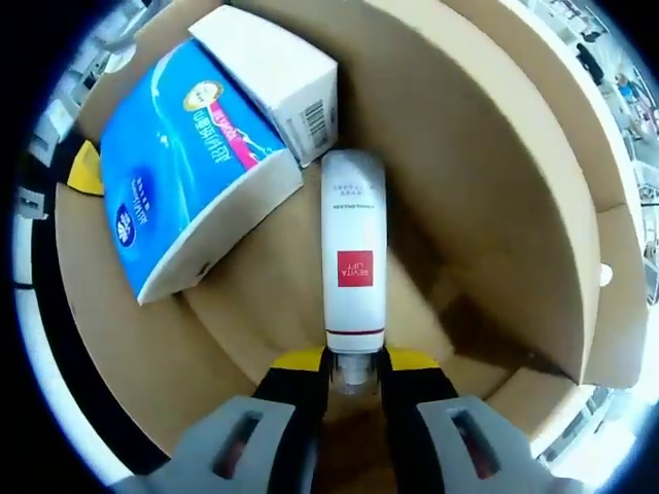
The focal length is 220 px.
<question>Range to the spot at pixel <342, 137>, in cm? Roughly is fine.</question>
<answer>11 cm</answer>
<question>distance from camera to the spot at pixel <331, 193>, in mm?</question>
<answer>94 mm</answer>
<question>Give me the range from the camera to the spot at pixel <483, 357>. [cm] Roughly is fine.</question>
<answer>10 cm</answer>
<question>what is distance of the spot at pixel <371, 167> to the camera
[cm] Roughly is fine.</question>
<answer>9 cm</answer>
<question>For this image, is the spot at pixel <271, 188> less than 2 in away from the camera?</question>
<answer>no</answer>
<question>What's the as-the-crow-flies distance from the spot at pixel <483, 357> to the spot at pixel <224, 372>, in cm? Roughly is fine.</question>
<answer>16 cm</answer>
